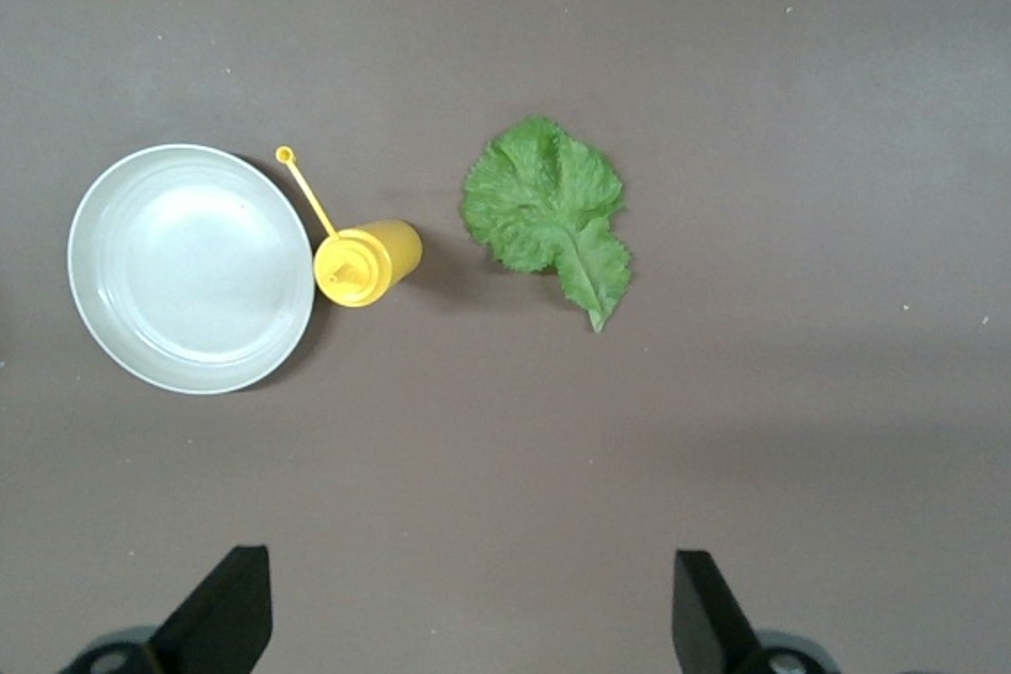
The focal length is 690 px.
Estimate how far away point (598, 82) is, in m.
0.527
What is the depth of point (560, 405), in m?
0.572
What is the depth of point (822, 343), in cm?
55.6
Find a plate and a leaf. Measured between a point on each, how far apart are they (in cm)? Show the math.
Plate: pixel (188, 248), depth ≈ 55.3 cm
Leaf: pixel (541, 191), depth ≈ 53.0 cm
Offset across the image ≈ 28.7 cm
Depth offset = 55.3 - 53.0 = 2.3 cm
Straight-line distance = √(offset across the image² + depth offset²) = √(28.7² + 2.3²) = 28.8 cm
